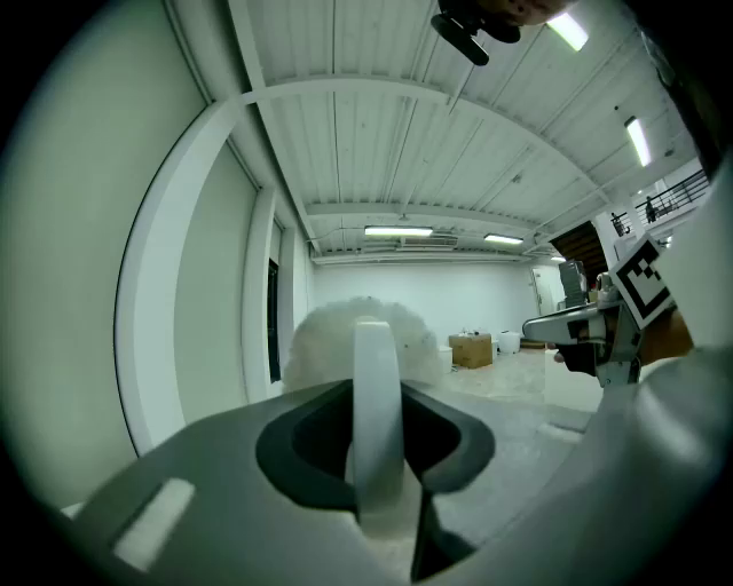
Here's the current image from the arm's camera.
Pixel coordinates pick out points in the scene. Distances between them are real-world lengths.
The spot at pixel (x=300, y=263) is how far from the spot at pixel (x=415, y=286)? 2.27 meters
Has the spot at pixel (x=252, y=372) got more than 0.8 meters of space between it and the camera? yes
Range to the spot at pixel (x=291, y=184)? 1.57 meters
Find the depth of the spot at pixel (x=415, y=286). 3.49 meters
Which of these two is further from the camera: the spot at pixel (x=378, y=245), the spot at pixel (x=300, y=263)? the spot at pixel (x=378, y=245)
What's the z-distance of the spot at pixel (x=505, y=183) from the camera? 1.74 meters
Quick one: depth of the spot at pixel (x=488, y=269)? 3.66 meters
